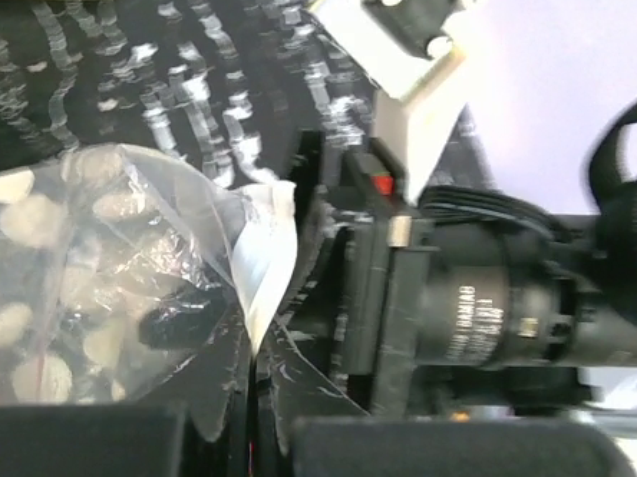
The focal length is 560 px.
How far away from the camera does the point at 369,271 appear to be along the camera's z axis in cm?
15.0

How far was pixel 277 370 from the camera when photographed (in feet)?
0.327

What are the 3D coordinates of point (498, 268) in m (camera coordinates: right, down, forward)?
(0.058, 0.010, 0.189)

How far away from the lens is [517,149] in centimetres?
77.5

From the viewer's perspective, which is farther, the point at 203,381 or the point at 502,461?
the point at 203,381

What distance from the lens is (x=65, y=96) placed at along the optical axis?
1.110ft

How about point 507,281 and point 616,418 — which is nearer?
point 507,281

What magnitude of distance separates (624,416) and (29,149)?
2.596ft

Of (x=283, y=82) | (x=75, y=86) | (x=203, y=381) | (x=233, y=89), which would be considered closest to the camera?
(x=203, y=381)

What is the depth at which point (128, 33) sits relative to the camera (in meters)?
0.382

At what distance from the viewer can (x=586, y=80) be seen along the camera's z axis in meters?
0.703

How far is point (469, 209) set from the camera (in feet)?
0.667

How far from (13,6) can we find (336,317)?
30.1 centimetres

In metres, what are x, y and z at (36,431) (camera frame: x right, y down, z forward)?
(-0.017, 0.012, 0.032)

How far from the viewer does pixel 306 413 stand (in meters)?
0.081

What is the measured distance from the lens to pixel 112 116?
36.1cm

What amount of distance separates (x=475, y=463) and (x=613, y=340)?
0.182m

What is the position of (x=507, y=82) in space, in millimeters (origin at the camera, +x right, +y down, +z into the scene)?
(242, -202, 749)

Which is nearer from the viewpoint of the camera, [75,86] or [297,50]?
[75,86]

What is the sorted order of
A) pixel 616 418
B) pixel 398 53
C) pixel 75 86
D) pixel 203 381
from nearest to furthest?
pixel 203 381 → pixel 398 53 → pixel 75 86 → pixel 616 418

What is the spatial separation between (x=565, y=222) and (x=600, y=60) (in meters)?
0.574

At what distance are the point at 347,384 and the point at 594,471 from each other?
149 mm

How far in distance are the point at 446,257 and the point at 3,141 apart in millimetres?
259
